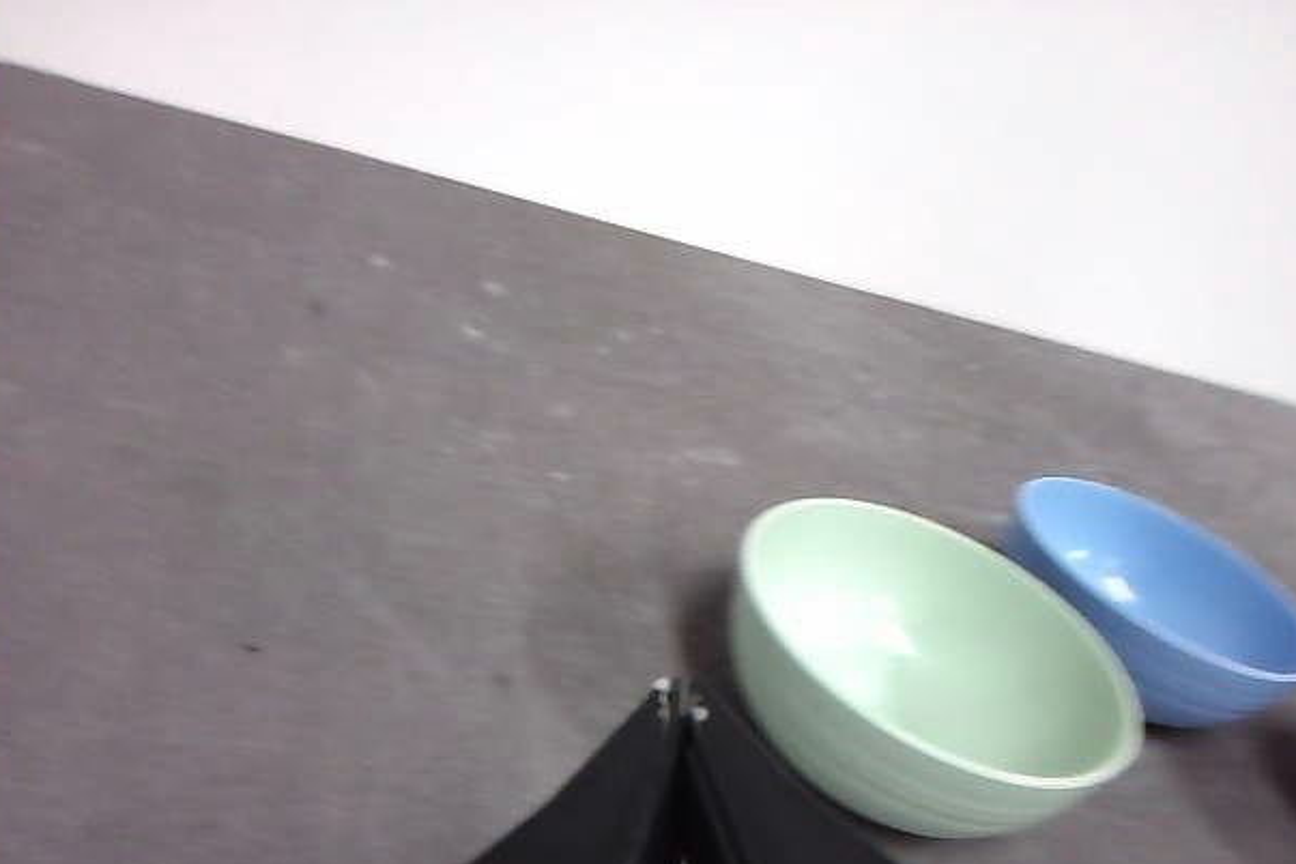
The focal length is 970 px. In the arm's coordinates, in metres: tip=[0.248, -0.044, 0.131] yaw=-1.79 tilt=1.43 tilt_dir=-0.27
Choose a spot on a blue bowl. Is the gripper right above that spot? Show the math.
Blue bowl: at (1172, 596)
Where the gripper would land: below the picture
Error right in the picture ≈ 0.284 m
Error up in the picture ≈ 0.295 m
Picture right, in the arm's axes = (cos(yaw), sin(yaw)) = (cos(-1.79), sin(-1.79)) = (-0.217, -0.976)
Picture up, in the arm's axes = (-sin(yaw), cos(yaw)) = (0.976, -0.217)
Move = error right × picture right + error up × picture up = 0.284 × (-0.217, -0.976) + 0.295 × (0.976, -0.217) = (0.226, -0.341) m
Target = tip + move = (0.248, -0.044) + (0.226, -0.341) = (0.474, -0.385) m
Length of the move = √(0.226² + (-0.341)²) = 0.409 m
Lined up (within 0.02 m)? 0.409 ≥ 0.02, so no
